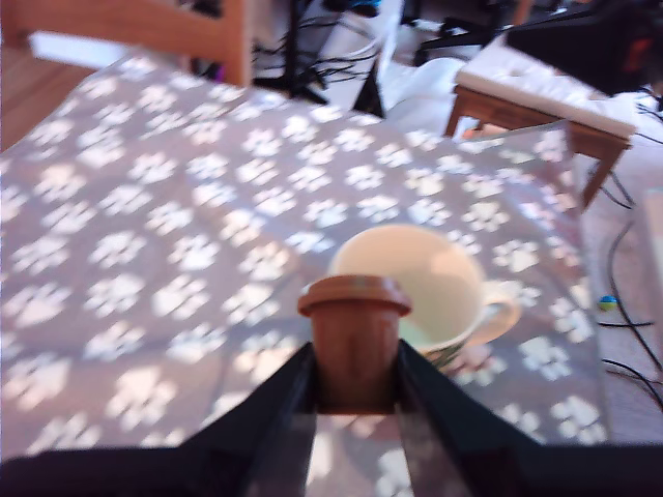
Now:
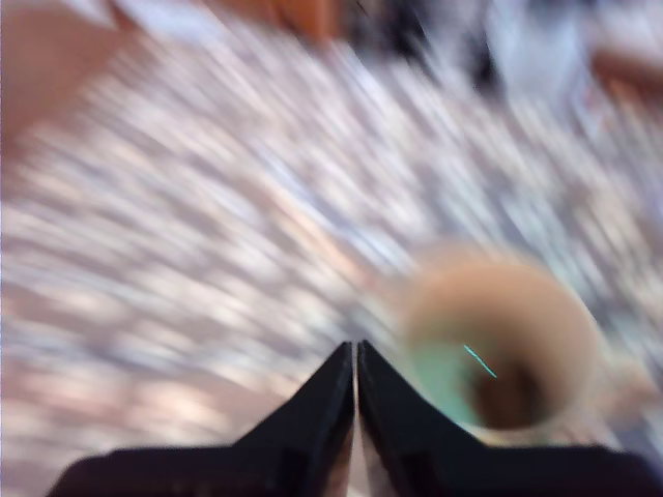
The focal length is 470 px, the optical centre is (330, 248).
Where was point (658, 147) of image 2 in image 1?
[514, 155]
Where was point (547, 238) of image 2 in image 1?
[438, 225]
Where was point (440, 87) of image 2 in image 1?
[345, 117]
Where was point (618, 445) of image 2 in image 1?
[501, 365]
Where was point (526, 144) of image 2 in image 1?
[416, 156]
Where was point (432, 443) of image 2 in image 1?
on the gripper
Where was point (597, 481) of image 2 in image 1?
on the gripper
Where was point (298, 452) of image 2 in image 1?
on the gripper
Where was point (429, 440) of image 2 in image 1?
on the gripper
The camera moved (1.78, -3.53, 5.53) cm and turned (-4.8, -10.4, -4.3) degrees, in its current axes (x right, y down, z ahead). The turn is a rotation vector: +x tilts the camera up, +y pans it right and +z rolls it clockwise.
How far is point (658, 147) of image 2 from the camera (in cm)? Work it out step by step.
Same point in image 1: (514, 155)
Lens distortion: small
Corrected for the turn = (514, 155) rotated by (4.8, 10.4, 4.3) degrees = (636, 121)
Parallax in y = 121 − 147 = -26 px
Pixels from centre = 121 − 248 = -127 px
Depth = (focal length × move down − pixels from centre × move ahead) / parallax = (470 × (-3.53) − (-127) × 5.53) / (-26) = (-1659.1 − (-702.31)) / (-26) = -956.79 / (-26) = 36.8 cm
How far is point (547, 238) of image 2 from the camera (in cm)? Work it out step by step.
Same point in image 1: (438, 225)
Lens distortion: small
Corrected for the turn = (438, 225) rotated by (4.8, 10.4, 4.3) degrees = (537, 195)
Parallax in y = 195 − 238 = -43 px
Pixels from centre = 195 − 248 = -53 px
Depth = (focal length × move down − pixels from centre × move ahead) / parallax = (470 × (-3.53) − (-53) × 5.53) / (-43) = (-1659.1 − (-293.09)) / (-43) = -1366.01 / (-43) = 31.8 cm
